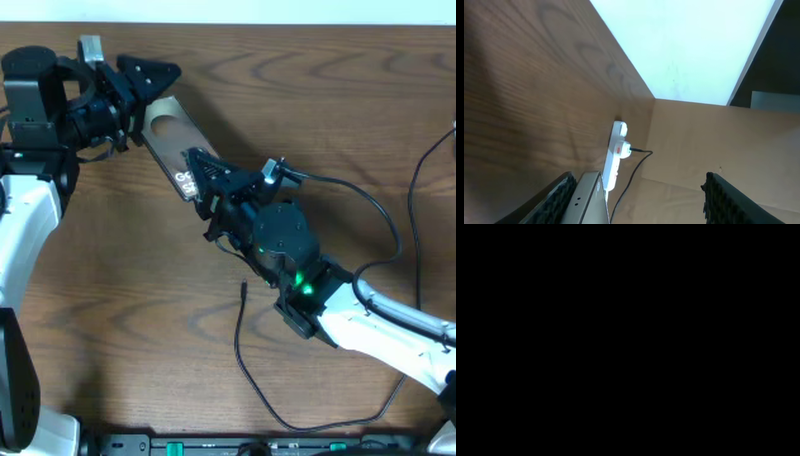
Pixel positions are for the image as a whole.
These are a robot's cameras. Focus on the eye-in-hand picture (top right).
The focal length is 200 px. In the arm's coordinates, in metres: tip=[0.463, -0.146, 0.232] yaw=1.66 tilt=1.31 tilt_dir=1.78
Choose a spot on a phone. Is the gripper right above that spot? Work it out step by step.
Phone: at (589, 199)
Where the gripper would land: (603, 175)
Offset right in the picture ≈ -0.019 m
Offset up in the picture ≈ 0.003 m
Picture right, in the arm's axes = (cos(yaw), sin(yaw)) = (cos(1.66), sin(1.66)) = (-0.089, 0.996)
Picture up, in the arm's axes = (-sin(yaw), cos(yaw)) = (-0.996, -0.089)
Move = offset right × picture right + offset up × picture up = -0.019 × (-0.089, 0.996) + 0.003 × (-0.996, -0.089) = (-0.001, -0.019) m
Goal = tip + move = (0.463, -0.146) + (-0.001, -0.019) = (0.462, -0.165) m
Length of the move = √((-0.001)² + (-0.019)²) = 0.019 m
Lined up (within 0.02 m)? 0.019 < 0.02, so yes
